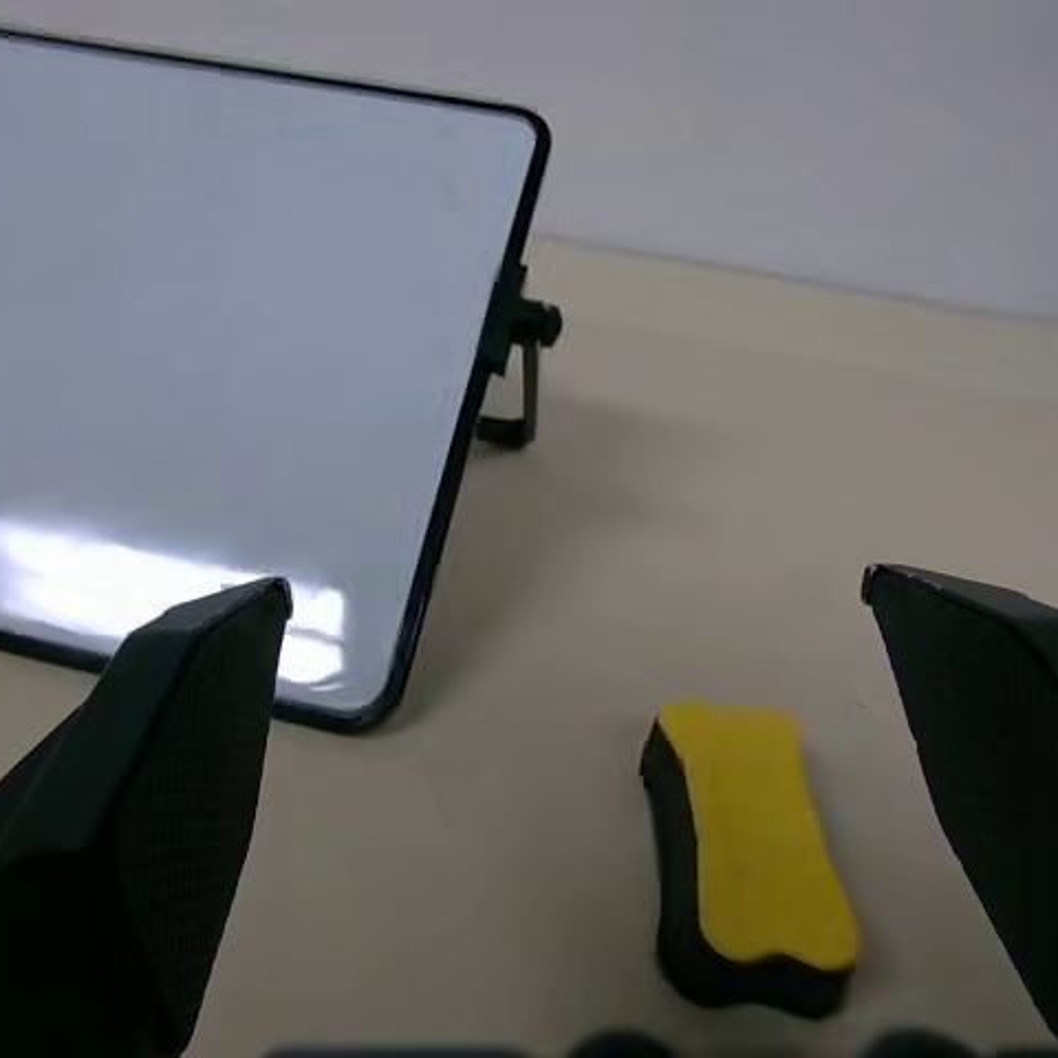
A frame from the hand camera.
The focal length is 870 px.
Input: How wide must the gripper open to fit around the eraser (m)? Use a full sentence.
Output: Side to side, the width of the eraser is about 0.037 m.
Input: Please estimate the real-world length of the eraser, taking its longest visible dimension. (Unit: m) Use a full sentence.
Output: Lengthwise, the eraser comes in at around 0.071 m.
